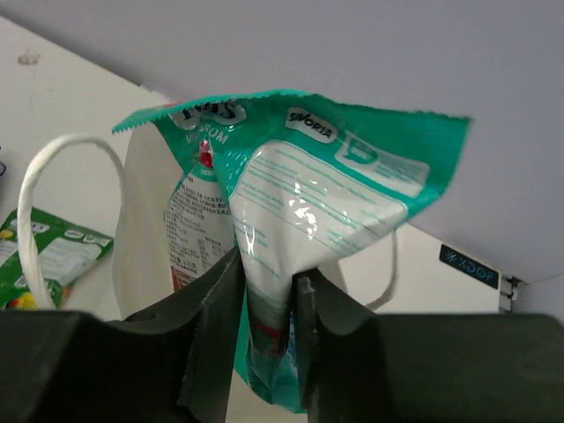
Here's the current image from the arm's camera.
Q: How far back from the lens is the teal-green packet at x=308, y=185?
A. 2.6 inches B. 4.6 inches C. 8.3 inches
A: B
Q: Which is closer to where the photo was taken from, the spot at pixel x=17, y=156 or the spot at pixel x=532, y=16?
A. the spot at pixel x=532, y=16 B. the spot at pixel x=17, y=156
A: A
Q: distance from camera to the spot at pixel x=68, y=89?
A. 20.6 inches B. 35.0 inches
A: A
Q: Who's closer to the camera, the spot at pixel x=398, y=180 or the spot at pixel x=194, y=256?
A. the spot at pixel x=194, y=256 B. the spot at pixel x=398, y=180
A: B
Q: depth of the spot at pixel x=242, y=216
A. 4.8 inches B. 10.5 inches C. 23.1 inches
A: A
